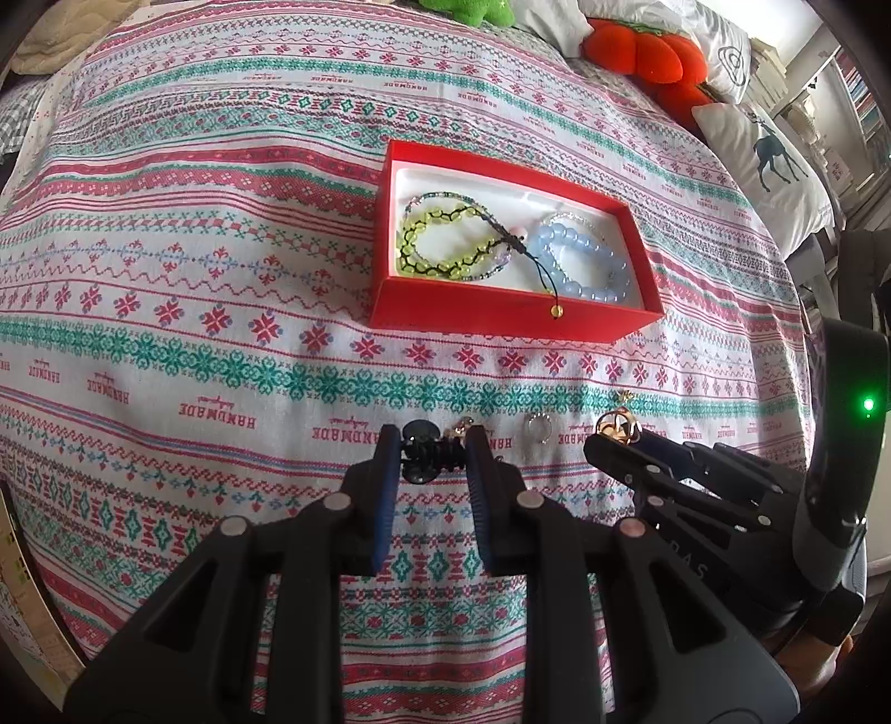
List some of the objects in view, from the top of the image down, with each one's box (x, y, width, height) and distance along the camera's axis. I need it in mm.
red box: [370, 140, 294, 203], 160 mm
blue bead bracelet: [527, 212, 104, 92], 193 mm
silver ring: [526, 412, 26, 33], 197 mm

